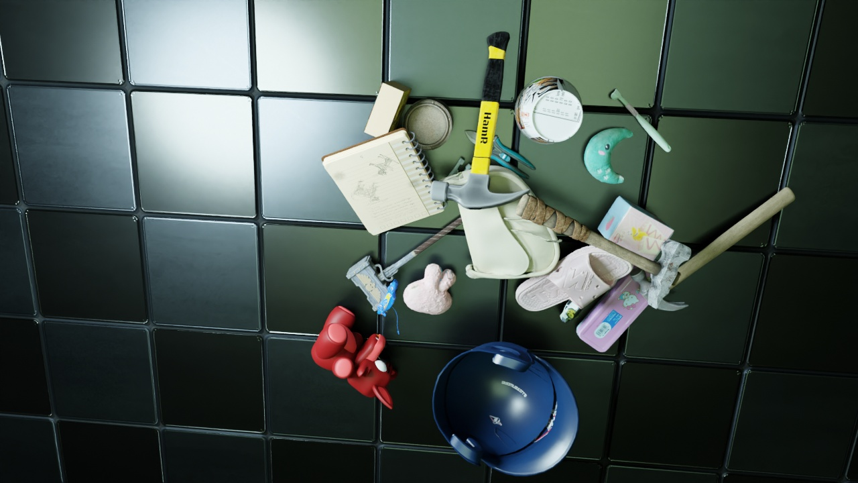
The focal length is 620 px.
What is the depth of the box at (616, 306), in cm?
121.8
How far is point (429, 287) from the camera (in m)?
1.19
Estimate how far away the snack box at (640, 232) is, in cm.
114.3
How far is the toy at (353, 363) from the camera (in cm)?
122.6
